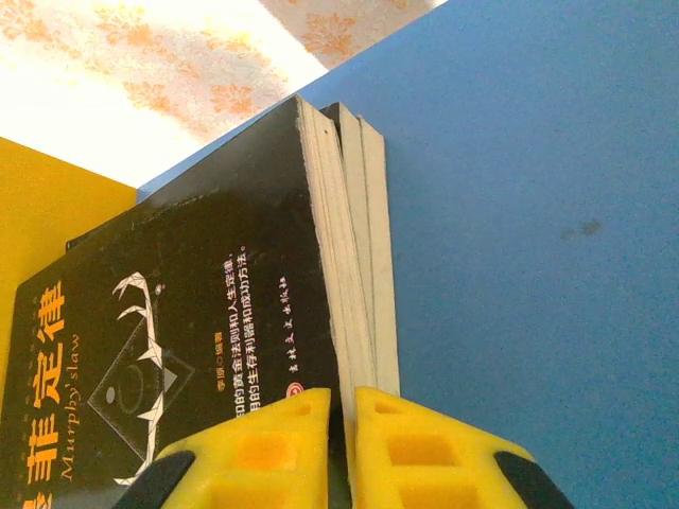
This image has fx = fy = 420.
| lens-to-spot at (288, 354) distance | 10.9 cm |
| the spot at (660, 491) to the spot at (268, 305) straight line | 10.0 cm |
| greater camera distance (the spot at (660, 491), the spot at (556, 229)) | the spot at (556, 229) |
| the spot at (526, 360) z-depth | 11.2 cm |
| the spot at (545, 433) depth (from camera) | 10.5 cm |
